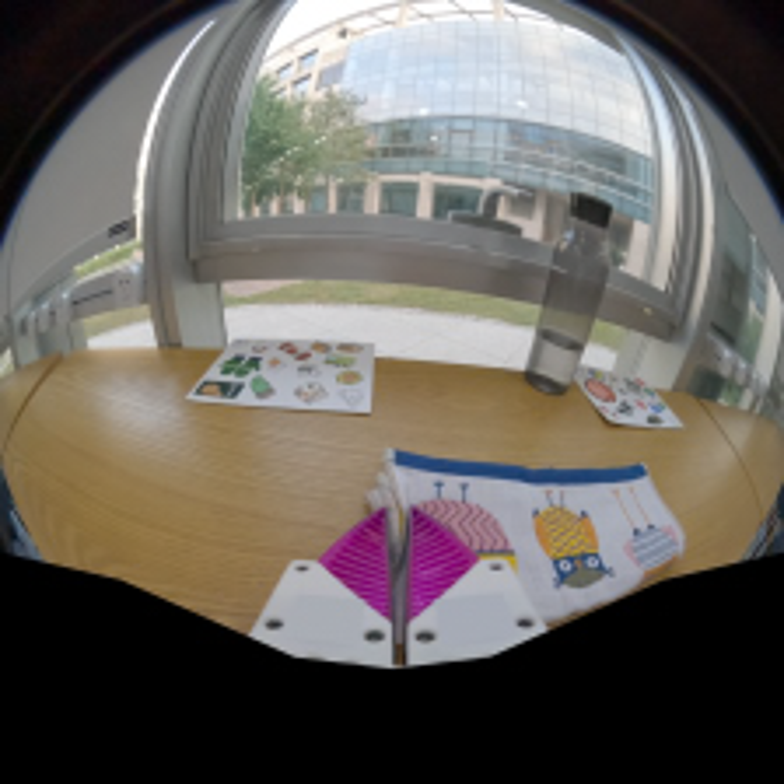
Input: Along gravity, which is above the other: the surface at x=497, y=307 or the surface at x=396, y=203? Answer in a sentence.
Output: It's the surface at x=396, y=203.
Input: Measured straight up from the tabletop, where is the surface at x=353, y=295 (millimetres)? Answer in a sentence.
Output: Its height is 42 mm.
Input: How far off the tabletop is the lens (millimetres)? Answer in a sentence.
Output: It's 190 mm up.
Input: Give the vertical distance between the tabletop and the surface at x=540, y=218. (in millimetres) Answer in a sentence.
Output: It's 213 mm up.
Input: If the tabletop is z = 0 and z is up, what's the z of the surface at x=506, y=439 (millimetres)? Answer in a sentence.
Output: It's 0 mm up.
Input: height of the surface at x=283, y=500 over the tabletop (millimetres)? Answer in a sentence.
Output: It's 0 mm up.
